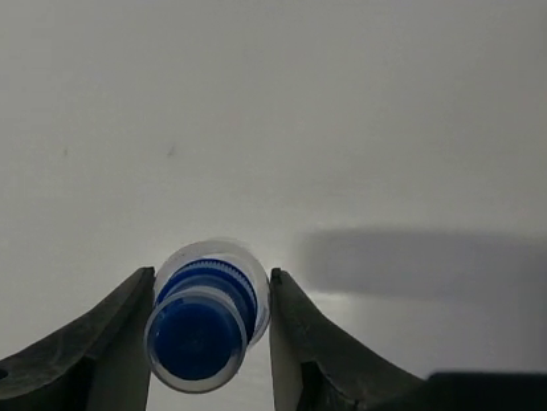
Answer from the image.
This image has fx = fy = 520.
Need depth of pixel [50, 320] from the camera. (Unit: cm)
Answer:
33.2 centimetres
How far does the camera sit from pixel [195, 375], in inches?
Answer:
4.3 inches
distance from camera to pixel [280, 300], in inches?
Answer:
4.6 inches
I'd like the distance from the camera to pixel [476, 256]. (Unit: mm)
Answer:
255 millimetres
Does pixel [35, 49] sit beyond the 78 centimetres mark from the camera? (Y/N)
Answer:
N
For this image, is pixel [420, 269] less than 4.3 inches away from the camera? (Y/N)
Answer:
N
